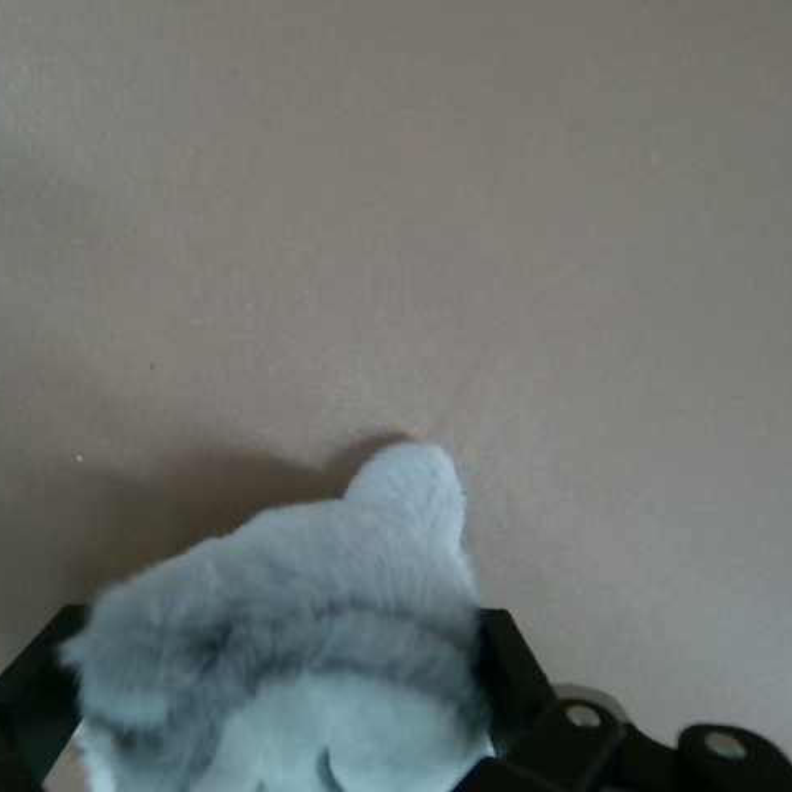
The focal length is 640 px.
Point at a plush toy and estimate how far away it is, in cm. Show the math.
Position in the image: (294, 655)
Endpoints: (71, 667), (476, 609)
Size in the image = √((476 − 71)² + (667 − 609)²) = 409 px
Real size ≈ 8.8 cm
Distance = focal length × real size ÷ size in the image = 640 × 8.8 ÷ 409 = 13.8 cm
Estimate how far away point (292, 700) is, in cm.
12.6
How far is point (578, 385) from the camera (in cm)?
18.9
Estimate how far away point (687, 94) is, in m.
0.19
